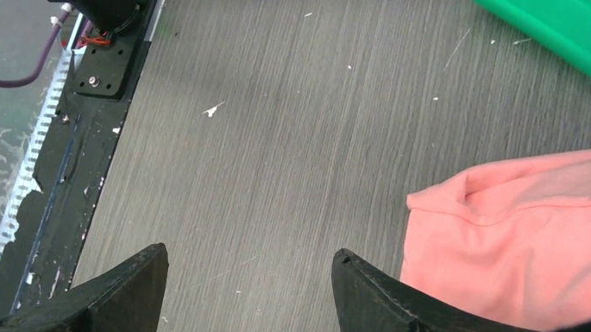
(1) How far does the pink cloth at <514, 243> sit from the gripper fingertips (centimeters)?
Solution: 16.1 cm.
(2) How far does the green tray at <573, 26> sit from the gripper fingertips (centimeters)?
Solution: 24.6 cm.
